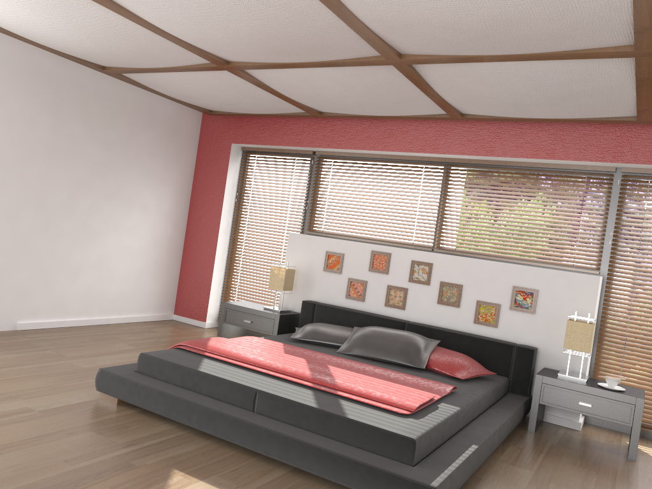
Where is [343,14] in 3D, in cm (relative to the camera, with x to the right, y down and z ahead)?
(9, -122, 298)

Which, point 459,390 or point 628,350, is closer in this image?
point 459,390

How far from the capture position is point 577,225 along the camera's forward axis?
4.77 meters

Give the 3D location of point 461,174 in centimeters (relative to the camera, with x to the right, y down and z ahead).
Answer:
(126, -64, 521)

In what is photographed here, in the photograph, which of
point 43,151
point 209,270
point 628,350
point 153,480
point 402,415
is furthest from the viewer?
point 209,270

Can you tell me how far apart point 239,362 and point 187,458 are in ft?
2.72

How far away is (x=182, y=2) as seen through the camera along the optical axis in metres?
3.08

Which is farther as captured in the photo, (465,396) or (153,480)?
(465,396)

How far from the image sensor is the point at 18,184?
4812mm

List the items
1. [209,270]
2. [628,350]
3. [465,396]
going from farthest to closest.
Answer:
1. [209,270]
2. [628,350]
3. [465,396]

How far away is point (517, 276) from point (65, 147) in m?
4.14

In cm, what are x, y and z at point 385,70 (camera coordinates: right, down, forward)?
(41, -119, 387)

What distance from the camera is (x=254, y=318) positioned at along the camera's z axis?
539 cm

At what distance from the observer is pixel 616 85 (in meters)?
3.45

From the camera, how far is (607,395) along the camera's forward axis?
12.7 ft

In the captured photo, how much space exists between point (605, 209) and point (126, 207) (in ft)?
14.8

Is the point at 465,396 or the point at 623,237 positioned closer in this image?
the point at 465,396

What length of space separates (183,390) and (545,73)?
285cm

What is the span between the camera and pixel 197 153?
6.61 m

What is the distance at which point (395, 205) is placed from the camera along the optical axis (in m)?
5.52

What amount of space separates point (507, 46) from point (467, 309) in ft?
7.94

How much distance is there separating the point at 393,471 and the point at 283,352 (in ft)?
5.35

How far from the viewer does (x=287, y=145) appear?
599 centimetres
